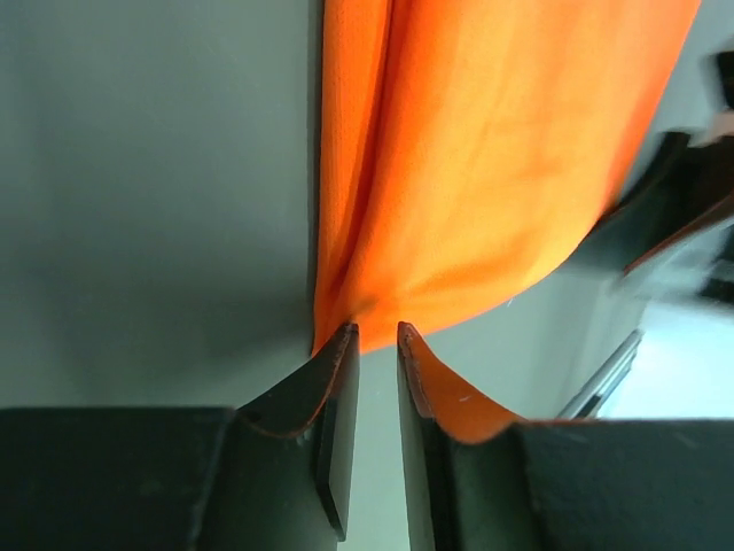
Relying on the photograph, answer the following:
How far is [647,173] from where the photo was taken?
0.296 meters

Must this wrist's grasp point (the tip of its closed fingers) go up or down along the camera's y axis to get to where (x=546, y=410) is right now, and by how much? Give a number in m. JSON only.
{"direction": "down", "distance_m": 0.110}

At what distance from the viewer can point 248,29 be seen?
9.5 centimetres

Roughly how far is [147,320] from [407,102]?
8.5 cm

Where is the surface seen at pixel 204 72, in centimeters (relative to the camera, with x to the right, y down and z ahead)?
(-3.5, -4.2, 9.2)

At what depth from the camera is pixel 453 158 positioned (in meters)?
0.143

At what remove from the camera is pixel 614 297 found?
480mm

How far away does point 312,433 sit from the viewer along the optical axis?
0.062m

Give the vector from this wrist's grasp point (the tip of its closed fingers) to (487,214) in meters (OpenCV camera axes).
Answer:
(0.043, -0.043, 0.024)

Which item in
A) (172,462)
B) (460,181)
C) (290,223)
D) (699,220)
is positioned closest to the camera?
(172,462)

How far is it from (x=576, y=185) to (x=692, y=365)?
650mm

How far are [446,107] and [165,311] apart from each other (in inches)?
3.67

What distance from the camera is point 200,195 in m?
0.101

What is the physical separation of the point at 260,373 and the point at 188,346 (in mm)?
28

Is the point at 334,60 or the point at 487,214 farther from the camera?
the point at 487,214

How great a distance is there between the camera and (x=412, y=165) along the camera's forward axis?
0.127 meters

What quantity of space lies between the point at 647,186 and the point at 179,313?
0.296 meters

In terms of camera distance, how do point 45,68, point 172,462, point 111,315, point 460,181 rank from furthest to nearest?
point 460,181
point 111,315
point 45,68
point 172,462

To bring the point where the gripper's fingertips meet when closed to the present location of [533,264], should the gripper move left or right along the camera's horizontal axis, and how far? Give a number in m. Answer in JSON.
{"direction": "right", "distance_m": 0.077}

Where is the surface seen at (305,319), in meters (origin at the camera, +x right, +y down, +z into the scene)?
(-0.021, 0.014, 0.141)

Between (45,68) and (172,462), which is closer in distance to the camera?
(172,462)

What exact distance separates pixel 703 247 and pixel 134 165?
276 mm

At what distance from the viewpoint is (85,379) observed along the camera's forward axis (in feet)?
0.316

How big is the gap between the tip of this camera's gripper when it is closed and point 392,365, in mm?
45

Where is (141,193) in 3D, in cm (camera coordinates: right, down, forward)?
(-4.7, -1.7, 9.1)

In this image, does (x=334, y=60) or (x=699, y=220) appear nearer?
(x=334, y=60)

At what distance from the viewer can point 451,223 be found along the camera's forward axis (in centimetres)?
15.7
